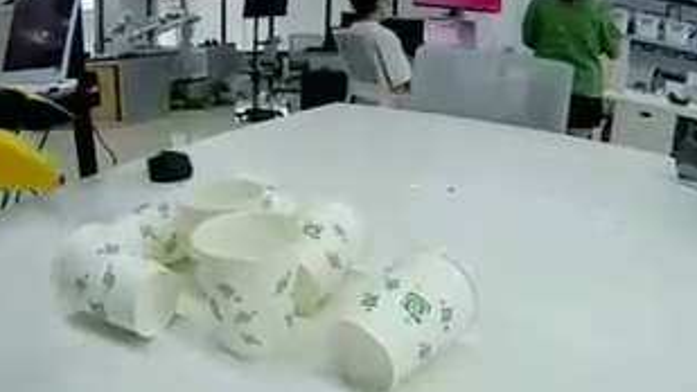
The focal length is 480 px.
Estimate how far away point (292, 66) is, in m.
5.02
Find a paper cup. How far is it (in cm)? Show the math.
Position in the image: (330, 228)
Edge pixels: (328, 296), (331, 202)
Size in the image = √((331 - 328)² + (296 - 202)²) = 94 px
Physical size ≈ 7.7 cm
Distance = focal length × physical size / size in the image = 480 × 7.7 / 94 = 39.3 cm
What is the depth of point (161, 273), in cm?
31.2
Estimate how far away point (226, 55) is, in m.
5.02
